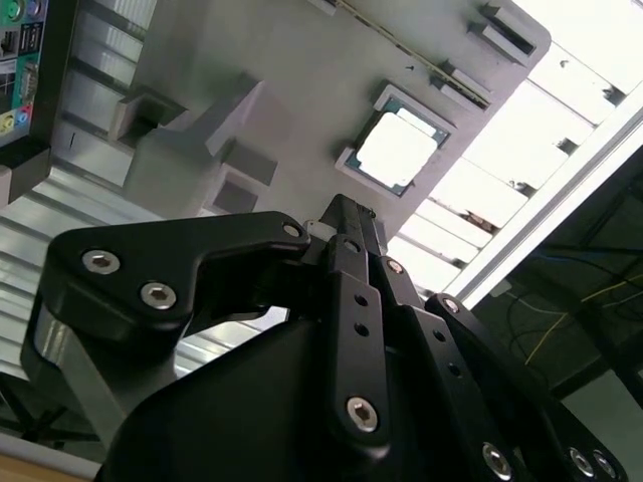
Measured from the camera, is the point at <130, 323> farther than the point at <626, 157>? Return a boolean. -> false
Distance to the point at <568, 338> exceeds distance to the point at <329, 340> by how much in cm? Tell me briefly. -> Close to 141.7 cm.
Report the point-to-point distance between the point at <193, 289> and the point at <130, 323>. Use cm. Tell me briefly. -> approx 1.5 cm
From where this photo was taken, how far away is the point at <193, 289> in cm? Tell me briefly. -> Maybe 7.9 cm.
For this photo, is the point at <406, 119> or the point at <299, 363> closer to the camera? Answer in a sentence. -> The point at <299, 363> sits closer.
